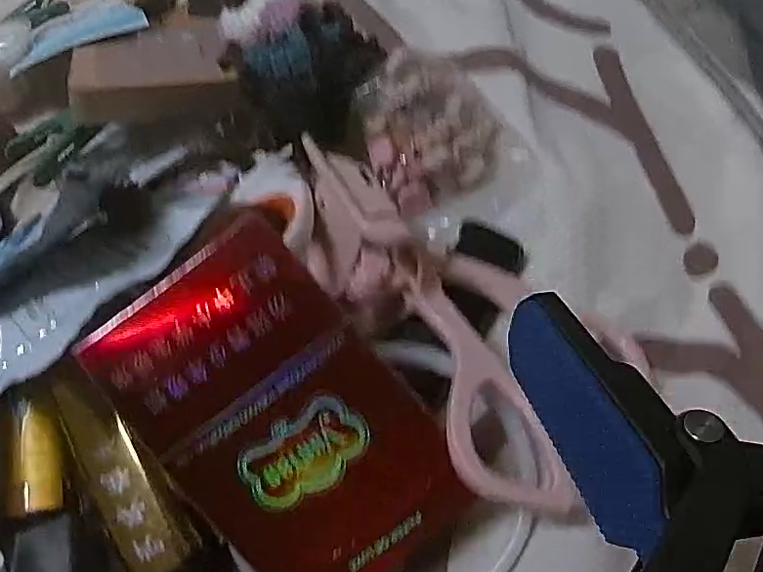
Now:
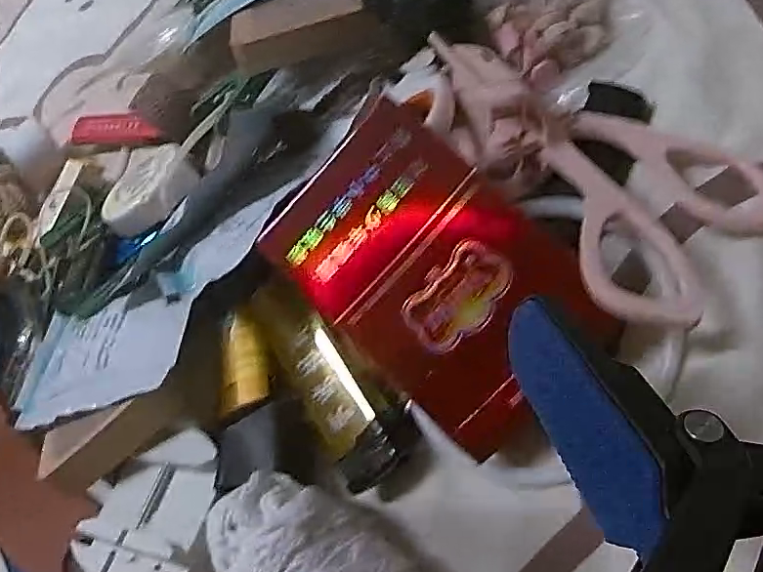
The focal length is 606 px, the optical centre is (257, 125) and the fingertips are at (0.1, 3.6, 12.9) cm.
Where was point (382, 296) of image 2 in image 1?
[218, 440]
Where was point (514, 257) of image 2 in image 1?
[373, 421]
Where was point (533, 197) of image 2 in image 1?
[390, 339]
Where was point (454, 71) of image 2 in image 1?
[321, 181]
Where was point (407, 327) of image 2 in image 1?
[242, 477]
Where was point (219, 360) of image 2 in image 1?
[8, 453]
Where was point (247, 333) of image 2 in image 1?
[42, 428]
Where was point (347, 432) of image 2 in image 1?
[155, 566]
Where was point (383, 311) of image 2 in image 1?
[216, 457]
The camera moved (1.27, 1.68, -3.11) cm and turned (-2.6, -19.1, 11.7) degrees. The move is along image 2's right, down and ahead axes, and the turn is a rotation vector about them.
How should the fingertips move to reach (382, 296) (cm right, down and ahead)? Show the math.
Same point in image 1: (218, 440)
Lens distortion: too large to triangulate
Estimated depth ≈ 14.9 cm
Right of the camera ≈ 3.2 cm
Down from the camera ≈ 4.4 cm
From the fingertips = (right, down, depth) - fingertips = (3.2, 4.4, 14.9) - (0.1, 3.6, 12.9) = (3.1, 0.8, 2.0) cm
If I closed now, would that point be between the fingertips? no
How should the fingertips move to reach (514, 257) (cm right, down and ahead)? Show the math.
Same point in image 1: (373, 421)
Lens distortion: noticeable, but triangulation still works here
Corrected for the turn = (373, 421) rotated by (2.6, 19.1, -11.7) degrees = (666, 373)
Disparity in x = 666 - 514 = 152 px
Pixels from centre = 666 - 257 = 409 px
Depth = (focal length × move right - pixels from centre × move ahead) / disparity = (606 × 1.27 - 409 × (-3.11)) / 152 = (769.62 - (-1271.99)) / 152 = 2041.61 / 152 = 13.4 cm
Right of the camera ≈ 6.2 cm
Down from the camera ≈ 3.2 cm
From the fingertips = (right, down, depth) - fingertips = (6.2, 3.2, 13.4) - (0.1, 3.6, 12.9) = (6.1, -0.4, 0.5) cm
If I closed now, would that point be between the fingertips? no
